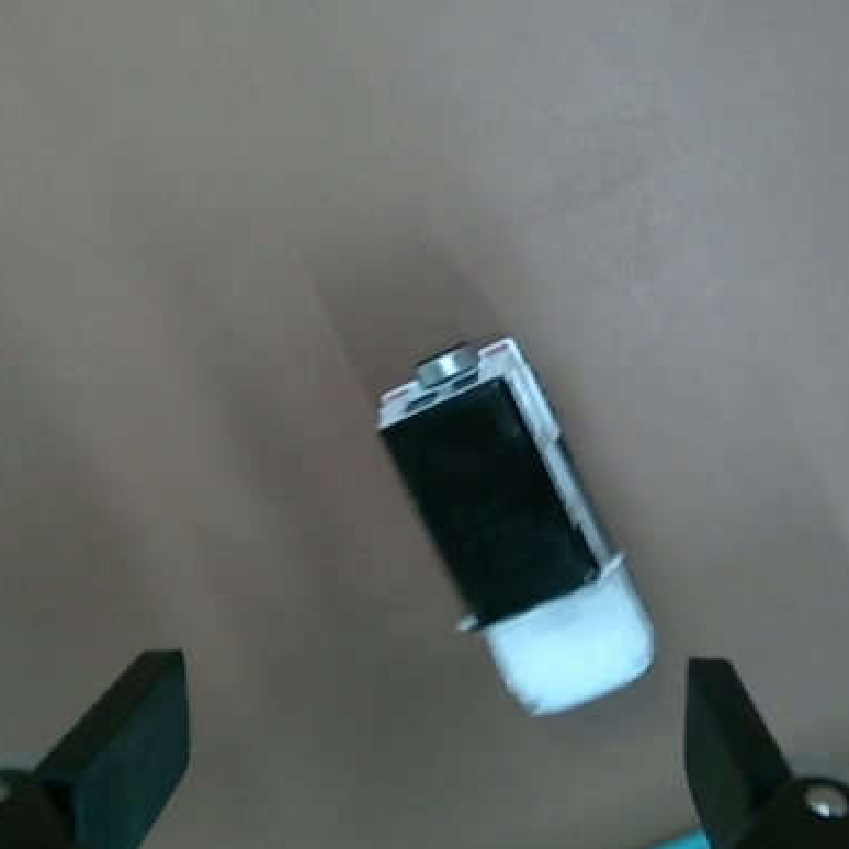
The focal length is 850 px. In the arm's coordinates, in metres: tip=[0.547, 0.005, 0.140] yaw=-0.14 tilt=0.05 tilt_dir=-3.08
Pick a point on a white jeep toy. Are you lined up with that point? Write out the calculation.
White jeep toy: pixel (510, 527)
Going straight down, the gripper lands at: (476, 532)
Gap right in the image ≈ 0.011 m
Gap up in the image ≈ 0.002 m
Image right, in the arm's axes = (cos(yaw), sin(yaw)) = (cos(-0.14), sin(-0.14)) = (0.990, -0.140)
Image up, in the arm's axes = (-sin(yaw), cos(yaw)) = (0.140, 0.990)
Move = gap right × image right + gap up × image up = 0.011 × (0.990, -0.140) + 0.002 × (0.140, 0.990) = (0.011, 0.000) m
New position = tip + move = (0.547, 0.005) + (0.011, 0.000) = (0.558, 0.005) m
Length of the move = √(0.011² + 0.000²) = 0.011 m
Lined up (within 0.02 m)? 0.011 < 0.02, so yes
